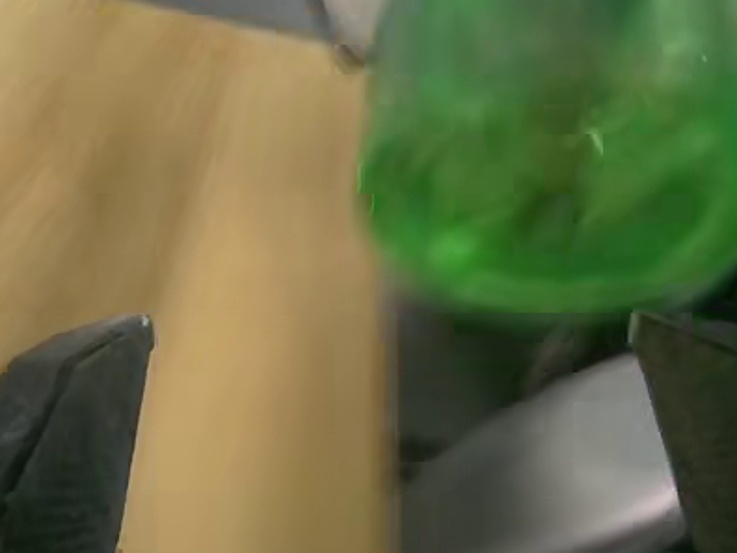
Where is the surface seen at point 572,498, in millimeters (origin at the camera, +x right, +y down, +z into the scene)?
(102, 112, 376)

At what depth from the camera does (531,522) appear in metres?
0.391

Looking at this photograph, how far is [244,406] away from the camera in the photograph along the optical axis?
0.311m

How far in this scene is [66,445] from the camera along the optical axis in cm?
6.9

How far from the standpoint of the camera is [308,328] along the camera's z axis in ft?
1.144

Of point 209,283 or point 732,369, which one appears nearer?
point 732,369

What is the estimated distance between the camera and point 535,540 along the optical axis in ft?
1.289

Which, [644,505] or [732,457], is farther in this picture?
[644,505]

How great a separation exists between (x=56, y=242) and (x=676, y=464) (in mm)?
319

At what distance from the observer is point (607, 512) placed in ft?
1.192

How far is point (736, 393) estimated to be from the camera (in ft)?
0.261

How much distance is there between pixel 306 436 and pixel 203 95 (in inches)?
10.11

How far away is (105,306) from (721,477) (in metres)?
0.292

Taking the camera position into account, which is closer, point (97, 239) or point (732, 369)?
point (732, 369)

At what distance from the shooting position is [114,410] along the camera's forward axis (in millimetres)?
84

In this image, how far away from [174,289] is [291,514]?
123 millimetres

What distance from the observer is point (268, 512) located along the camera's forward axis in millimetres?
280

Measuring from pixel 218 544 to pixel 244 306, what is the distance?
0.118 metres

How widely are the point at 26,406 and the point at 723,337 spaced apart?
0.243 ft

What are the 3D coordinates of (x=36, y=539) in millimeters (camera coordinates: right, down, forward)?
(-29, 23, 63)

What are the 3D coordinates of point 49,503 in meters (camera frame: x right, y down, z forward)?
(-0.029, 0.020, 0.065)
